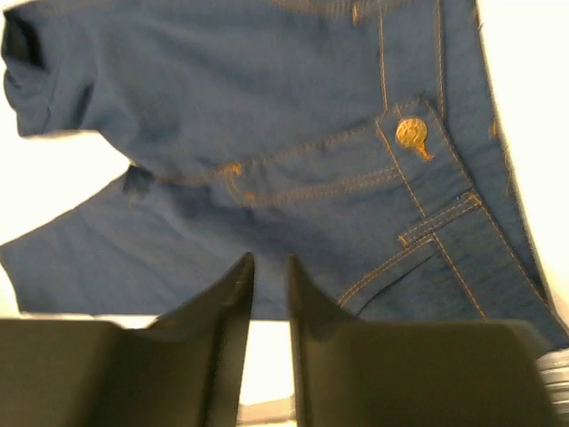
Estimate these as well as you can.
distance from camera to point [530, 101]? Answer in centimetres. Round it.
Answer:
Approx. 22 cm
What is the distance between point [420, 224] and point [532, 77], measured point to point? Answer in centimetres. Round it.
Answer:
Approx. 12 cm
Please compute the straight-line distance between point [412, 172] and point [316, 83]. Answer in centimetres. Round it.
Answer:
Approx. 11 cm
Give the depth of point [412, 172] relative to the camera. Answer in centimetres. Round it.
Answer:
Approx. 27 cm
For point [420, 224] and point [459, 83], whose distance to the camera is larger?
Answer:
Point [420, 224]
What's the range from the camera to point [316, 83]? Answer in centimetres. Round it.
Answer:
Approx. 29 cm
